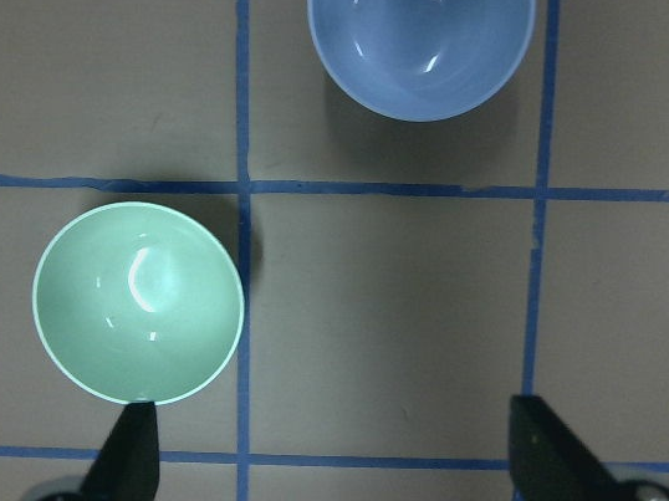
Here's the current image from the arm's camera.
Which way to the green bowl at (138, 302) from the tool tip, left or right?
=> Left.
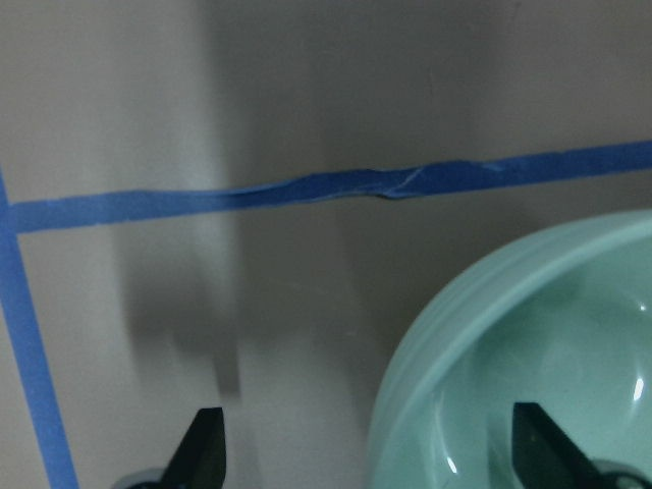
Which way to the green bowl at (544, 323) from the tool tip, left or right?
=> Right.
